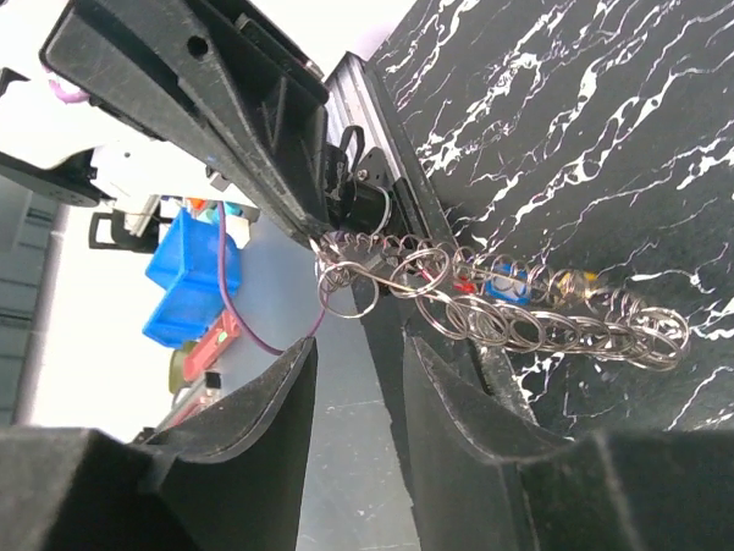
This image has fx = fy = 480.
Depth-wise, how much farther is the spot at pixel [474, 196] than the spot at pixel [149, 26]? [cm] Answer in a sentence. Seen from the camera, the spot at pixel [474, 196] lies further off than the spot at pixel [149, 26] by about 30.3 cm.
Depth-wise, how much farther is the spot at pixel [1, 269] than the spot at pixel [77, 144]? [cm] Answer in a sentence. Seen from the camera, the spot at pixel [1, 269] lies further off than the spot at pixel [77, 144] by about 171.4 cm.
Depth-wise, how much farther is the spot at pixel [177, 411] than the spot at pixel [707, 398]? [cm] Answer in a sentence. Seen from the camera, the spot at pixel [177, 411] lies further off than the spot at pixel [707, 398] by about 63.0 cm.
Find the distance between the spot at pixel [451, 341] and the camera. [cm] Answer in a sentence. The range from the camera to the spot at pixel [451, 341] is 46.2 cm.
In three-dimensional space, how far apart are the spot at pixel [149, 26] and the spot at pixel [451, 341]? [cm] Answer in a sentence. The estimated distance from the spot at pixel [451, 341] to the spot at pixel [149, 26] is 36.5 cm.
I'm wondering how far the spot at pixel [707, 398] is from the spot at pixel [474, 196]. [cm] Answer in a sentence. The spot at pixel [474, 196] and the spot at pixel [707, 398] are 26.2 cm apart.
